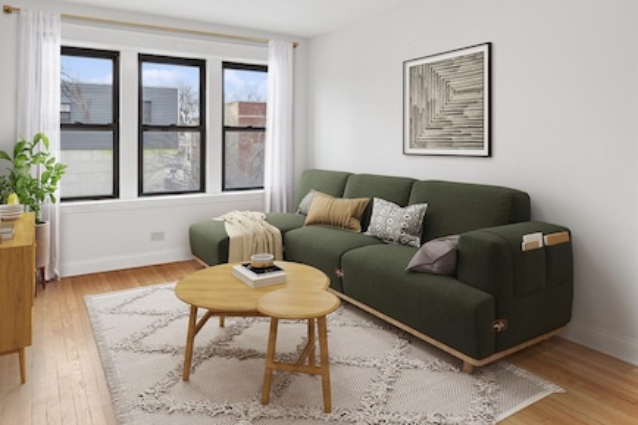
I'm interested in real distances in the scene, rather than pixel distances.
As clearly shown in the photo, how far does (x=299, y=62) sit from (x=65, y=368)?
13.5 ft

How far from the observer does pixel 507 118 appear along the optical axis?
3385 mm

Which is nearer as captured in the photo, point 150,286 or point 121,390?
point 121,390

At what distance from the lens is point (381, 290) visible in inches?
124

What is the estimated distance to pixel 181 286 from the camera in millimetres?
2704

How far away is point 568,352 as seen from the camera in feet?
9.59

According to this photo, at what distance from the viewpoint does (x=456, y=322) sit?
260 centimetres

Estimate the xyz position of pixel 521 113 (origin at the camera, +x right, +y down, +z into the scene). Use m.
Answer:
(1.40, -0.68, 3.29)

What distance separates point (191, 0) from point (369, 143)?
6.88 ft

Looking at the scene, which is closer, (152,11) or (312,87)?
(152,11)

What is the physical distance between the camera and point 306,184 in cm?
534

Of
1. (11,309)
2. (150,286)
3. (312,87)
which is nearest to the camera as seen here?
(11,309)

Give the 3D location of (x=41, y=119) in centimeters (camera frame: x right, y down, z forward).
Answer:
(-244, -82, 432)

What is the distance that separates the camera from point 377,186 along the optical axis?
14.0 feet

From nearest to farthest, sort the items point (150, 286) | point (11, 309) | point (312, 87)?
point (11, 309), point (150, 286), point (312, 87)

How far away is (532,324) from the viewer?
277 cm

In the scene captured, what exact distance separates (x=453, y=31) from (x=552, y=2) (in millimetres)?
854

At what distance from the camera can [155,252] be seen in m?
5.06

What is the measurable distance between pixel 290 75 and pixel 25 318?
3.86m

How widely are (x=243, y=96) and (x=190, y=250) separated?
1829 millimetres

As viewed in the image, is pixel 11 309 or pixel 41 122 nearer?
pixel 11 309

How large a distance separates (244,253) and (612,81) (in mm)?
2992

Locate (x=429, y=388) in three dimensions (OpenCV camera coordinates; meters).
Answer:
(0.57, 0.89, 2.49)
